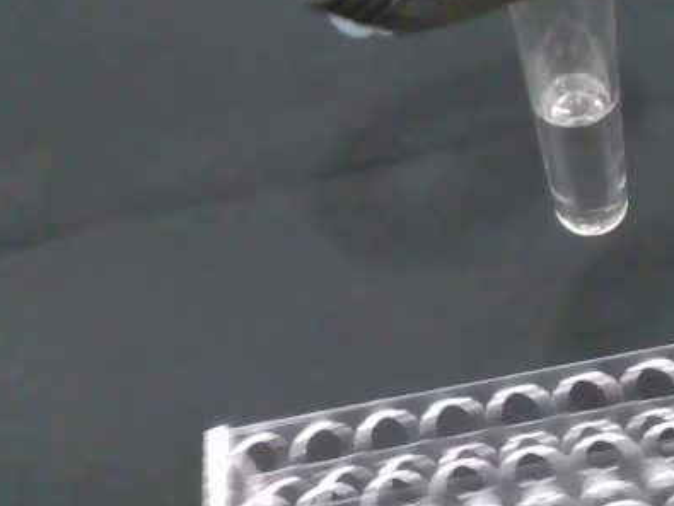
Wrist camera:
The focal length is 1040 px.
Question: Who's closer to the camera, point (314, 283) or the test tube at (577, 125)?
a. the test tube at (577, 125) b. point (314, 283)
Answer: a

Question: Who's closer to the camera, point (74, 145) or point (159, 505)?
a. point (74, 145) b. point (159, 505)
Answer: b

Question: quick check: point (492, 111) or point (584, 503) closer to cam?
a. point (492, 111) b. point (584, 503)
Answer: b

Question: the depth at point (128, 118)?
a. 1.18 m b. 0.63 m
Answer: b

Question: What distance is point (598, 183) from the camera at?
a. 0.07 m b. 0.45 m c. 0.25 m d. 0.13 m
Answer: b

